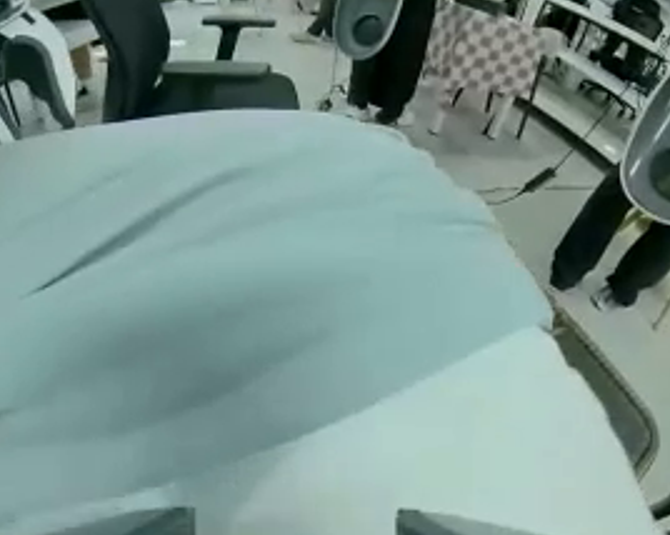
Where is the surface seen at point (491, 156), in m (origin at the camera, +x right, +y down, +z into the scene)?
(1.000, -0.725, 2.361)

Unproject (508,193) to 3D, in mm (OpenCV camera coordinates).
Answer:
(975, -428, 2066)

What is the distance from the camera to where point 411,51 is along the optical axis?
1831 mm

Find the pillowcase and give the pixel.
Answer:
(198,291)

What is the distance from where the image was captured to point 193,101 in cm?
83.8

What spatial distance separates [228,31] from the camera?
1.182m

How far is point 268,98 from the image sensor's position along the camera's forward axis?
3.769 feet

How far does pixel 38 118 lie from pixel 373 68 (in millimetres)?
1955

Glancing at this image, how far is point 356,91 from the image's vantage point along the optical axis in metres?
2.124

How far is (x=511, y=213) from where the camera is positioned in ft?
6.273

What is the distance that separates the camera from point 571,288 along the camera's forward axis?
1.562 metres

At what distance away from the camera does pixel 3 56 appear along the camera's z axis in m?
0.236
